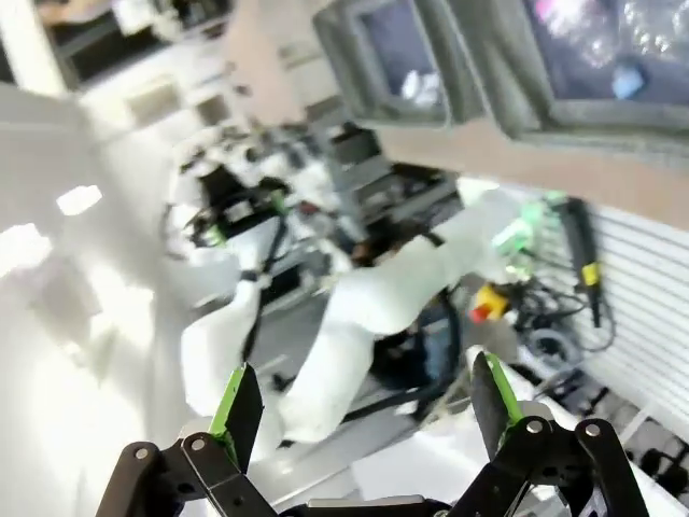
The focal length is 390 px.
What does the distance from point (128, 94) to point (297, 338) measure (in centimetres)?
393.1

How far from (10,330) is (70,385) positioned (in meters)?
0.512

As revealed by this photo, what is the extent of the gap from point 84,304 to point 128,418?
926 millimetres

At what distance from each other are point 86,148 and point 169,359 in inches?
114.15

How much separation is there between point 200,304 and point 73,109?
3.358 metres

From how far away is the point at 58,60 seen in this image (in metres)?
3.783

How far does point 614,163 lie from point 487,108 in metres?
0.150

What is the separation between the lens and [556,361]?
0.812 meters

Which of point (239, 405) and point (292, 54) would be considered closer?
point (239, 405)

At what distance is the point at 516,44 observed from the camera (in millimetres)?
340

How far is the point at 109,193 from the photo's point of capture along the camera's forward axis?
4.327 m

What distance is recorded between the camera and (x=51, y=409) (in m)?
1.563

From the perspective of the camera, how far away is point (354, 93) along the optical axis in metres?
0.662

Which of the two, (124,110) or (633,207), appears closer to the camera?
(633,207)

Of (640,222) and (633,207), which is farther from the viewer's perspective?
(640,222)

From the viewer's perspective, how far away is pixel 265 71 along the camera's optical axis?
1666 mm

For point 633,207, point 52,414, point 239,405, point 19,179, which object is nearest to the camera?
point 239,405

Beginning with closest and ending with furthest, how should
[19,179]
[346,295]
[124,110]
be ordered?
1. [346,295]
2. [19,179]
3. [124,110]

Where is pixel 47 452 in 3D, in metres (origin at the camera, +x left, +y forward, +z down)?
(1.408, 1.352, 0.884)

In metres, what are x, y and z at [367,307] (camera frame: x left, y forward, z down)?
(-0.043, 0.655, 0.065)

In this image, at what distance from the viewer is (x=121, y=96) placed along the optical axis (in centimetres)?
433.8

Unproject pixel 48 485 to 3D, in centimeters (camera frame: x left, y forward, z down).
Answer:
(132.8, 121.9, 98.3)

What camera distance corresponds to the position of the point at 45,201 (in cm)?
255.8
